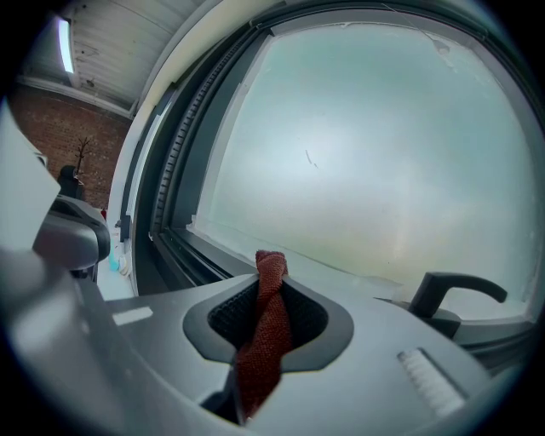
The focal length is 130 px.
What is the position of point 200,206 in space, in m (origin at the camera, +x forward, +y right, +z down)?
(0.263, -0.157, -0.016)

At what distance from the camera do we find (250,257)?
186 mm

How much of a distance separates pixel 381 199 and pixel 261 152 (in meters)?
0.182

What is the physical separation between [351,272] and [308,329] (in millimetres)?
85

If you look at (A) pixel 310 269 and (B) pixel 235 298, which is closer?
(B) pixel 235 298

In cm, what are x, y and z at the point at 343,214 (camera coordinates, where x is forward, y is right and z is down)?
(13.3, 8.0, 0.1)

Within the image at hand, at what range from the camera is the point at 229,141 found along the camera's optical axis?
9.53 inches

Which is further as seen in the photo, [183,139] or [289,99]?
[183,139]

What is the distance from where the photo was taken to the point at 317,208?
148mm

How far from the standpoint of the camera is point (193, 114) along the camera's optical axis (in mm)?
208

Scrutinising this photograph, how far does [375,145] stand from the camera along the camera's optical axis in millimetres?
118

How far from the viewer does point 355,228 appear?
0.409ft

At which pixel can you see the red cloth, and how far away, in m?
(266,328), 0.075 m

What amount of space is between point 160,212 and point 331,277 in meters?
0.309

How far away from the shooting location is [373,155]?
0.120 meters

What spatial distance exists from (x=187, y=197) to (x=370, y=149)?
0.321 metres

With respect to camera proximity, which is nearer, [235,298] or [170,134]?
[235,298]

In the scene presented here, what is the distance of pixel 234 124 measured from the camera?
243 mm
